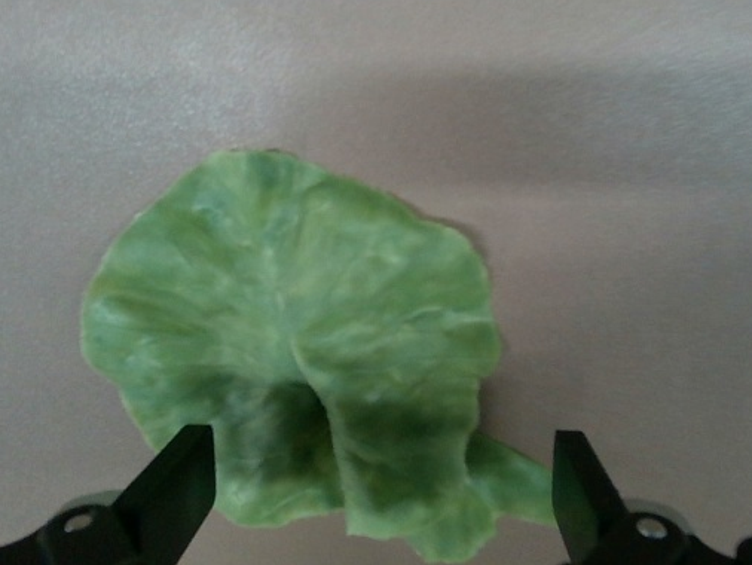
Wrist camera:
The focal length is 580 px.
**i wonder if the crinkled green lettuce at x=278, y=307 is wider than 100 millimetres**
yes

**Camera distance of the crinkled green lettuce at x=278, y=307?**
approx. 149 millimetres

